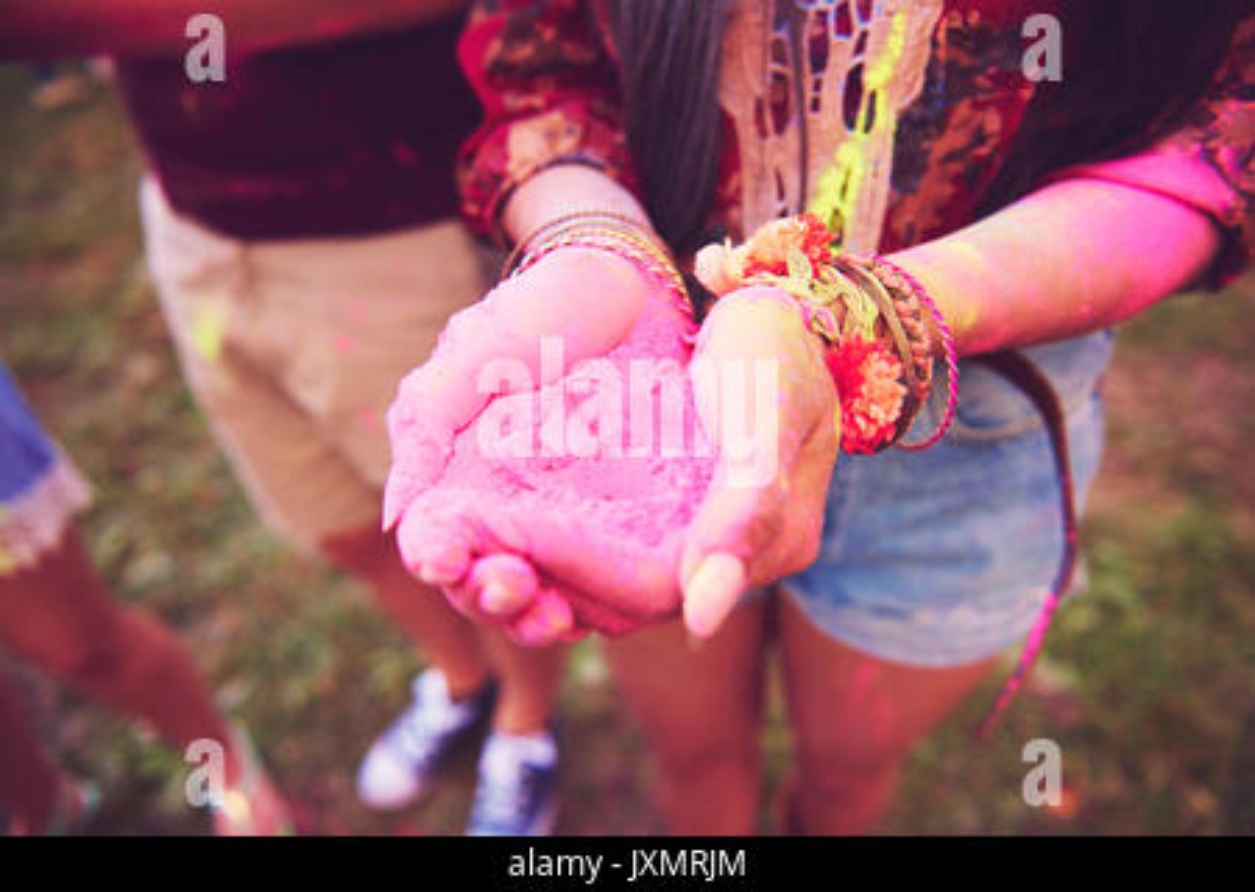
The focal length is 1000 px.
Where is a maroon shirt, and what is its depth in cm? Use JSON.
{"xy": [310, 135], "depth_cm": 83.0}
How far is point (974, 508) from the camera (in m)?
0.75
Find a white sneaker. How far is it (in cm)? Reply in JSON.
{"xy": [419, 742], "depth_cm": 132.6}
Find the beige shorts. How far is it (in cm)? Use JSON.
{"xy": [308, 352], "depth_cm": 97.2}
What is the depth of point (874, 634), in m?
0.81
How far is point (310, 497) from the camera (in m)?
1.10
